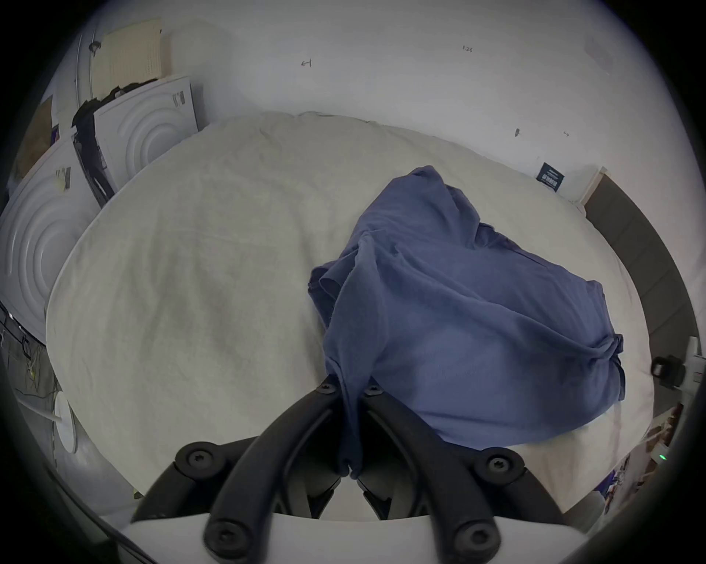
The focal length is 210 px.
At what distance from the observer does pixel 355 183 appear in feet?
1.115

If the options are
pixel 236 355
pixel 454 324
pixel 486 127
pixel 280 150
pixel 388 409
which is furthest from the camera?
pixel 486 127

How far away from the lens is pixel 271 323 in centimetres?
18.8

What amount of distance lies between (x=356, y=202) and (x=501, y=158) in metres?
0.942

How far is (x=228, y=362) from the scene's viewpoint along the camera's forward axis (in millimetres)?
162

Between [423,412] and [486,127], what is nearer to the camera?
[423,412]

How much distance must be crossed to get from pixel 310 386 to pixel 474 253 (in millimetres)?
261

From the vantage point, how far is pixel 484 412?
14.2 centimetres

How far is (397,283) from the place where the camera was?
7.91 inches

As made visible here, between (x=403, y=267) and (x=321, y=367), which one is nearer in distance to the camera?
(x=321, y=367)

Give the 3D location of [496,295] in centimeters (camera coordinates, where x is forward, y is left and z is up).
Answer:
(22.9, -18.4, -1.6)

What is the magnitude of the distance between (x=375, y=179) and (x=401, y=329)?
29.2 centimetres

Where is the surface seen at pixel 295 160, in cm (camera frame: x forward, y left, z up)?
(37.7, 12.0, 25.6)

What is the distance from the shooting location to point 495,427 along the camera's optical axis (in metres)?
0.131

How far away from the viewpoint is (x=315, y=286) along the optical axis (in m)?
0.204

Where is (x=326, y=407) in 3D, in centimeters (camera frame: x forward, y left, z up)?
(7.4, 1.1, -5.0)

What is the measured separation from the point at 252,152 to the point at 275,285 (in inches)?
15.66

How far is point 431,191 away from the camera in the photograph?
0.304m

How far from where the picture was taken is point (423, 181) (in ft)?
1.043

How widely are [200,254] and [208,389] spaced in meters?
0.168

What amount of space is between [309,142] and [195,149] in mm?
373

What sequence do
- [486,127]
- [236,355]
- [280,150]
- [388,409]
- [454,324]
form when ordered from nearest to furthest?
1. [388,409]
2. [236,355]
3. [454,324]
4. [280,150]
5. [486,127]

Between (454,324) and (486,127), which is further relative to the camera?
(486,127)
